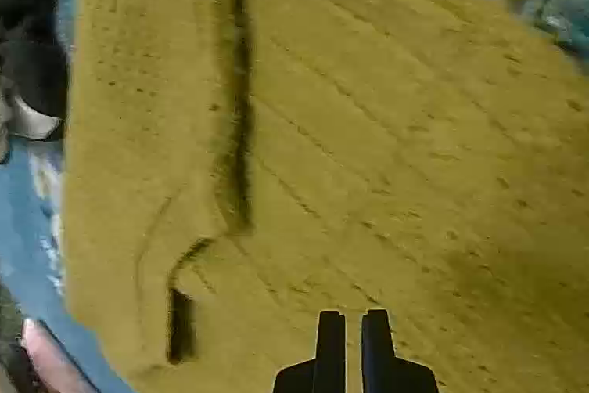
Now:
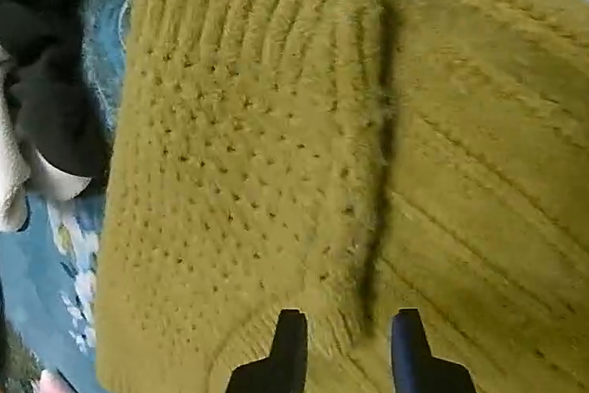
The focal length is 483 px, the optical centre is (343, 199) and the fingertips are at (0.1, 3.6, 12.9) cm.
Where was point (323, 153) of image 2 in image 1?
[197, 66]
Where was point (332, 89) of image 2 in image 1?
[198, 19]
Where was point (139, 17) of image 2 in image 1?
out of view
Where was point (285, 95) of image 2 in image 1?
[172, 27]
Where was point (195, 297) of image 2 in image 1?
[127, 202]
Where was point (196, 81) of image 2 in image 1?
[118, 23]
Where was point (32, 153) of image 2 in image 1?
[14, 99]
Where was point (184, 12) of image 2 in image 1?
out of view
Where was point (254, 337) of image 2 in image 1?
[170, 233]
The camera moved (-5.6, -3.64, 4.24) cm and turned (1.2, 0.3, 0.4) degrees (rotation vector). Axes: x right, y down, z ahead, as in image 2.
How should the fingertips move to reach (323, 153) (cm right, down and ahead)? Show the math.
Match in image 1: (197, 66)
Lens distortion: too large to triangulate
Depth ~ 15.2 cm
Right of the camera = (x - centre x) * depth / focal length = (323 - 343) * 15.2 / 483 = -0.6 cm
Down from the camera = (y - centre y) * depth / focal length = (153 - 199) * 15.2 / 483 = -1.4 cm
From the fingertips = (right, down, depth) - fingertips = (-0.6, -1.4, 15.2) - (0.1, 3.6, 12.9) = (-0.7, -5.0, 2.3) cm
Is that point where the fingertips would close? no
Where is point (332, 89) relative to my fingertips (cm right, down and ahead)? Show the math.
Match in image 1: (198, 19)
Lens distortion: too large to triangulate
Depth ~ 14.1 cm
Right of the camera = (x - centre x) * depth / focal length = (332 - 343) * 14.1 / 483 = -0.3 cm
Down from the camera = (y - centre y) * depth / focal length = (89 - 199) * 14.1 / 483 = -3.2 cm
From the fingertips = (right, down, depth) - fingertips = (-0.3, -3.2, 14.1) - (0.1, 3.6, 12.9) = (-0.4, -6.8, 1.2) cm
Is that point where the fingertips would close? no
